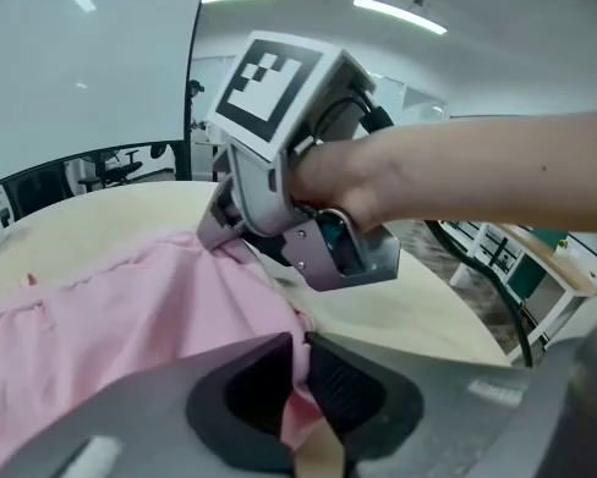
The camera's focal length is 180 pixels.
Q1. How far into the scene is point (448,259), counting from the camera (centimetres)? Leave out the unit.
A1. 192.6

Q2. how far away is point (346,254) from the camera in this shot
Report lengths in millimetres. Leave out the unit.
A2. 123

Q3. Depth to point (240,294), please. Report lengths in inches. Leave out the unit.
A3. 4.9

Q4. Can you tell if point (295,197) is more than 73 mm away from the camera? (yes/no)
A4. yes

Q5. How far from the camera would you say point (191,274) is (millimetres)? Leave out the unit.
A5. 135

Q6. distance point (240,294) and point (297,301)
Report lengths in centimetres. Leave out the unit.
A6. 6.9

